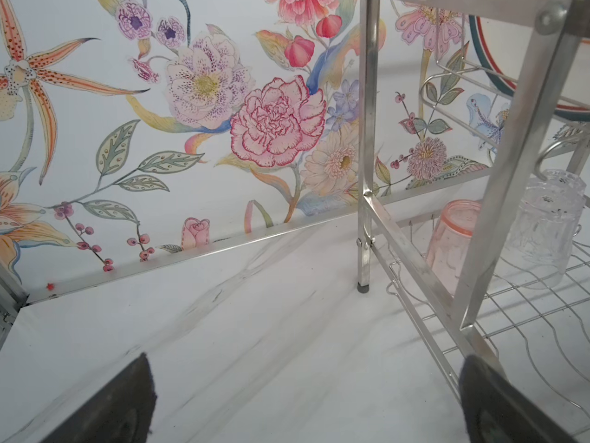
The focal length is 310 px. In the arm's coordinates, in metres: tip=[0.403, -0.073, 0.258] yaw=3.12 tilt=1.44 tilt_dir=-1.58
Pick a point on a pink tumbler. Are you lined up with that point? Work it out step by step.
Pink tumbler: at (451, 245)
Spot straight below the gripper: below the picture
Error right in the picture ≈ 0.145 m
Error up in the picture ≈ 0.190 m
Picture right, in the arm's axes = (cos(yaw), sin(yaw)) = (cos(3.12), sin(3.12)) = (-1.000, 0.022)
Picture up, in the arm's axes = (-sin(yaw), cos(yaw)) = (-0.022, -1.000)
Move = error right * picture right + error up * picture up = 0.145 * (-1.000, 0.022) + 0.190 * (-0.022, -1.000) = (-0.149, -0.187) m
Goal = tip + move = (0.403, -0.073) + (-0.149, -0.187) = (0.254, -0.260) m
Length of the move = sqrt((-0.149)^2 + (-0.187)^2) = 0.239 m
Lined up (within 0.02 m)? 0.239 >= 0.02, so no
